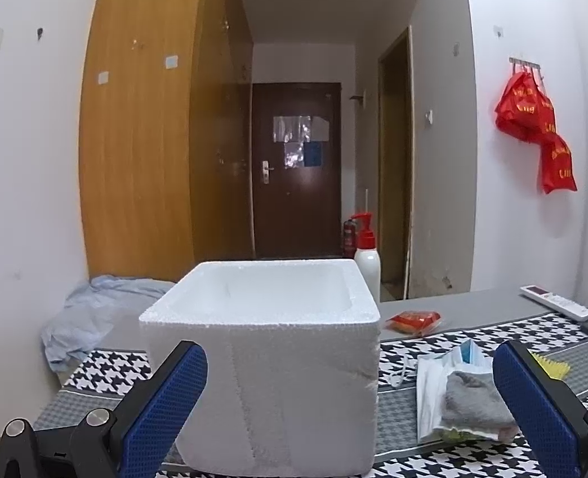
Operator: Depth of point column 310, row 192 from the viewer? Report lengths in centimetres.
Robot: Point column 310, row 192 sits about 403.6 centimetres away.
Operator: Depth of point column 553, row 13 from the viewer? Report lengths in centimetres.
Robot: Point column 553, row 13 sits about 120.2 centimetres away.
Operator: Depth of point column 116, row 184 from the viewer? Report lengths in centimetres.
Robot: Point column 116, row 184 sits about 146.0 centimetres away.
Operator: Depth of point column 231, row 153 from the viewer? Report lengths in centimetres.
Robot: Point column 231, row 153 sits about 261.7 centimetres away.
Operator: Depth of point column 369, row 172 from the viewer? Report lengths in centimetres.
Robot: Point column 369, row 172 sits about 334.0 centimetres away.
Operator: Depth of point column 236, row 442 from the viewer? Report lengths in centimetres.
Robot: Point column 236, row 442 sits about 25.2 centimetres away.
